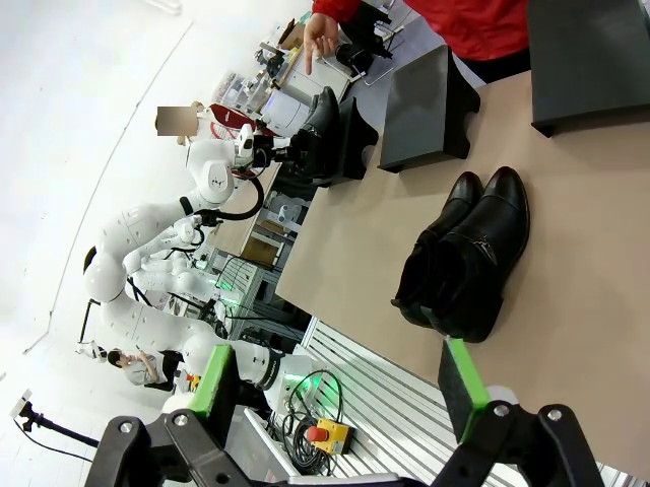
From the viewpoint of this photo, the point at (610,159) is 1.2 feet away.
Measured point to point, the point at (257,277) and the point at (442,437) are 5.3 feet apart.
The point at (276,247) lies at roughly 13.3 feet from the camera.
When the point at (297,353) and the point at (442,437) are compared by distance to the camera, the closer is the point at (442,437).
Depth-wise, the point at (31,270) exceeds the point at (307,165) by 8.5 feet.
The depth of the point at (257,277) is 6.9 feet.
